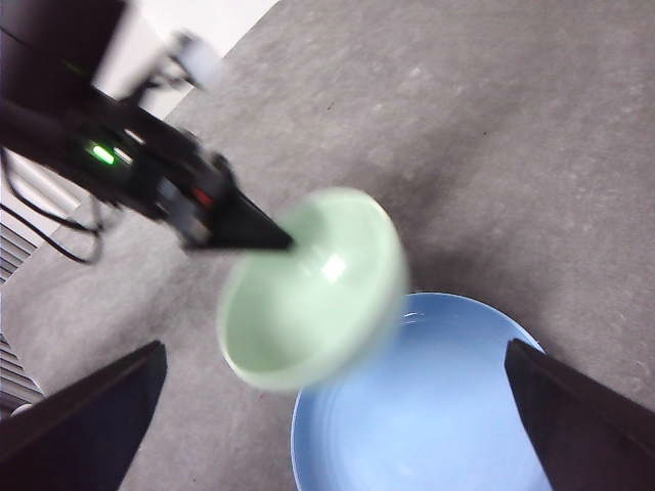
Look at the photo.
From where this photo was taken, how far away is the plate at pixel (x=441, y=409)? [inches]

13.6 in

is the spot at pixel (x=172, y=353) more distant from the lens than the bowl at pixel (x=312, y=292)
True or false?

true

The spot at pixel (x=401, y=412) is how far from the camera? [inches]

14.0 in

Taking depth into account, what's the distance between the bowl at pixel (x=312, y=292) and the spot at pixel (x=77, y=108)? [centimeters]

19.4 cm

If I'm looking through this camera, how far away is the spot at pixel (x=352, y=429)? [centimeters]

36.2 cm

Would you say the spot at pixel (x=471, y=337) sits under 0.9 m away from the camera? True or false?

true

